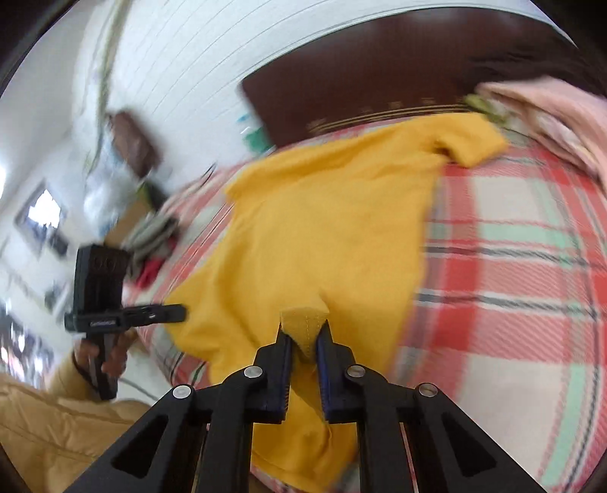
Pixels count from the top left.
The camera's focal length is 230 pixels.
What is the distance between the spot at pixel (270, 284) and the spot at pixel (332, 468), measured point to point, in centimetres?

My estimate is 17.3 centimetres.

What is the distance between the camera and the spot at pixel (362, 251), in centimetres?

The spot at pixel (362, 251) sits about 21.2 centimetres away.

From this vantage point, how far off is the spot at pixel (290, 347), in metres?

About 0.098 metres from the camera.

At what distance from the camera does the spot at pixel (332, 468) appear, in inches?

Somewhere near 4.1 inches.

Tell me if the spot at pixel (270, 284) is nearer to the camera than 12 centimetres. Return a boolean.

false

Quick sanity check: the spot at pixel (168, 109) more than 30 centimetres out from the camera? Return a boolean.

true

